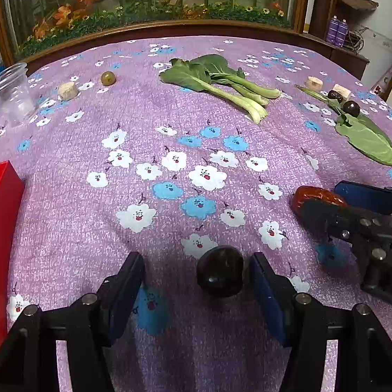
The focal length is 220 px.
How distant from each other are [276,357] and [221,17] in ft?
4.558

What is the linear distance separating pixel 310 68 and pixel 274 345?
51.5cm

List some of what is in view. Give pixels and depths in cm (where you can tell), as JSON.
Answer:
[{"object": "big green leaf", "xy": [367, 137], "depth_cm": 20.3}, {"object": "dark round plum", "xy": [221, 271], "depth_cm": 10.2}, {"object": "purple flowered cloth", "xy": [163, 146], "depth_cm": 18.3}, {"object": "clear plastic cup", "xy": [10, 93]}]

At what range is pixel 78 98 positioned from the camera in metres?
0.262

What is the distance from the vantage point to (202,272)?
106mm

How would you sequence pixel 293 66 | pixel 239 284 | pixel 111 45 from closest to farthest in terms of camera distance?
pixel 239 284 → pixel 293 66 → pixel 111 45

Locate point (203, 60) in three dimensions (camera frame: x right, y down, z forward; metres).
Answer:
(0.012, -0.209, 0.284)

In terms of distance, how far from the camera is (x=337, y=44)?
2.990 ft

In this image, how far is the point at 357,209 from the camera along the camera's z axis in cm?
9.8

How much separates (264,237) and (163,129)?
138 mm

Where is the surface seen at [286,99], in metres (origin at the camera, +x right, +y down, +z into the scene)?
(0.118, -0.127, 0.243)

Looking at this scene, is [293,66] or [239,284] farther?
[293,66]

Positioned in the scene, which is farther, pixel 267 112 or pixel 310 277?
pixel 267 112

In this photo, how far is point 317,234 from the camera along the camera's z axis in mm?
135

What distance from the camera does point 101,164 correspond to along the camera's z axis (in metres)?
0.174

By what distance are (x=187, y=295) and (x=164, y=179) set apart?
0.088m

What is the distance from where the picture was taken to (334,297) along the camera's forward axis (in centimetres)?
10.6

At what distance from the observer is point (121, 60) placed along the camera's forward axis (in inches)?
13.99
